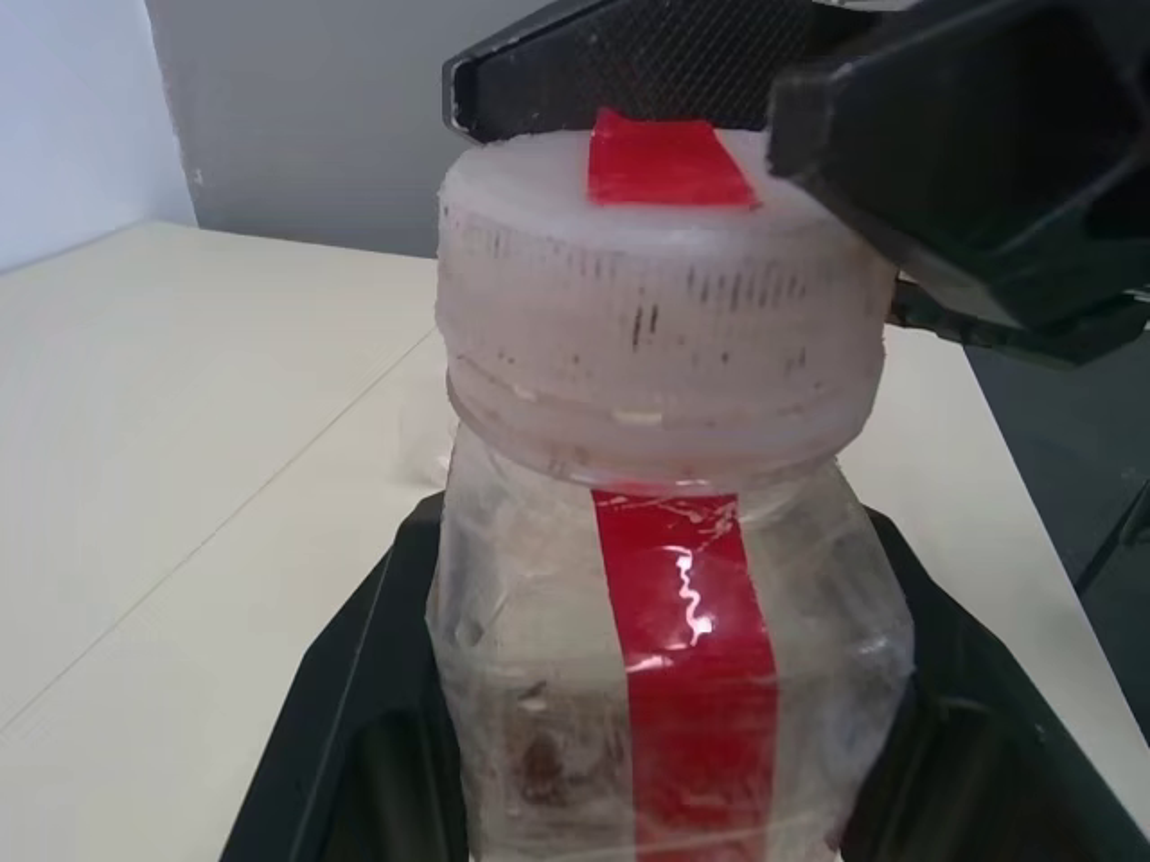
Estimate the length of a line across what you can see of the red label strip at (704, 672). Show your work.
True size ≈ 1.2 cm
Endpoints: (627, 682), (775, 663)
Size in the image = √((775 − 627)² + (682 − 663)²) = 149 px
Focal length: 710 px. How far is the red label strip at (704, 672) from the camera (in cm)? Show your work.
Depth = focal length × true size / size in the image = 710 × 1.2 / 149 = 5.7 cm
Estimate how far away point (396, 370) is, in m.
0.476
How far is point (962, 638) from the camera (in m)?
0.063
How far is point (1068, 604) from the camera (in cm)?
32.2
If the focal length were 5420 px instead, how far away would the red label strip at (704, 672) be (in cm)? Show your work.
Depth = focal length × true size / size in the image = 5420 × 1.2 / 149 = 43.7 cm
